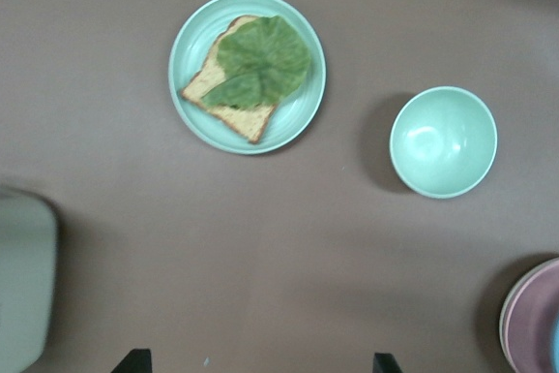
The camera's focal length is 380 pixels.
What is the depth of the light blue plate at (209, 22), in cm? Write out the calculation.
True span ≈ 20.0 cm
Edges: (168, 74), (325, 74)
Apparent span = 325 - 168 = 157 px
Distance = focal length * true span / apparent span = 380 * 20.0 / 157 = 48.4 cm
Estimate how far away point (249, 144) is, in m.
0.49
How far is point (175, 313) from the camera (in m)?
0.53
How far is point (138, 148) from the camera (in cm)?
50.5
